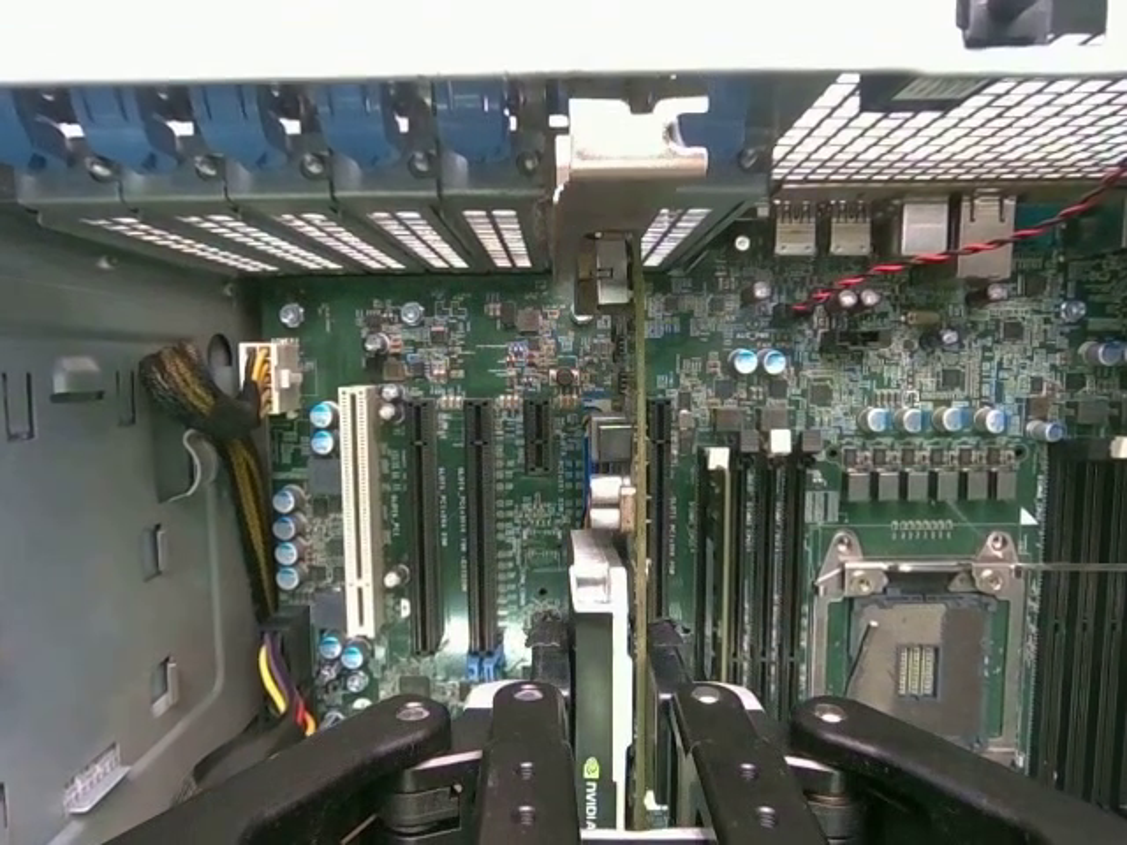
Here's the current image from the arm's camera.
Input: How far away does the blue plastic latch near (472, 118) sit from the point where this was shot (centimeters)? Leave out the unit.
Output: 11.7
